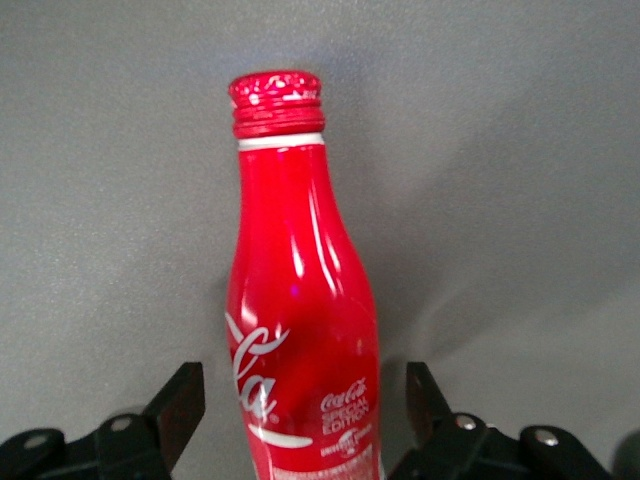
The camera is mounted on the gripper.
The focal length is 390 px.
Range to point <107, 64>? 13.0 cm
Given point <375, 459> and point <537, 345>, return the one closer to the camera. point <375, 459>
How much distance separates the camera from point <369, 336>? 11.8 cm
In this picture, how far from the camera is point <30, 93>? 13.1 cm
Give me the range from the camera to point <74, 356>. 15.6 cm
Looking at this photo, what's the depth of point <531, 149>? 14.3 cm
